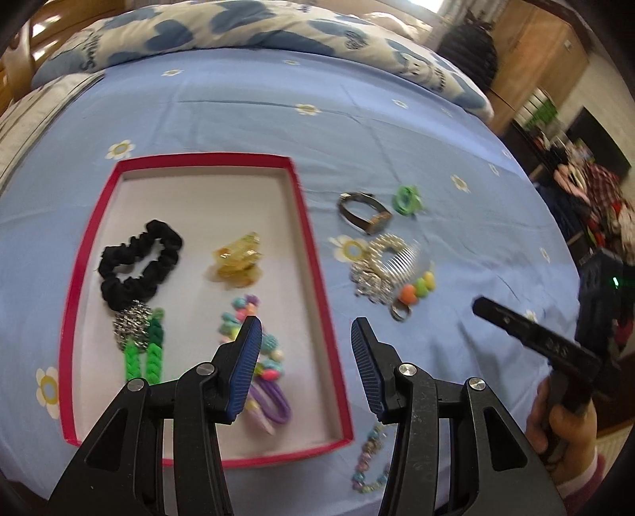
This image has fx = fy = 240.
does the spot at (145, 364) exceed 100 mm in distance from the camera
Yes

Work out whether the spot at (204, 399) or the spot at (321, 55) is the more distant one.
spot at (321, 55)

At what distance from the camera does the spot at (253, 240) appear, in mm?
197

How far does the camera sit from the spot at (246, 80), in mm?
399

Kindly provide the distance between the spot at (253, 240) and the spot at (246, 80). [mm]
422

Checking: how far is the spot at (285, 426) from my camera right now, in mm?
148

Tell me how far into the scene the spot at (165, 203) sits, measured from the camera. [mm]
220

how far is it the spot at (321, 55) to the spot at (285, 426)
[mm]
893

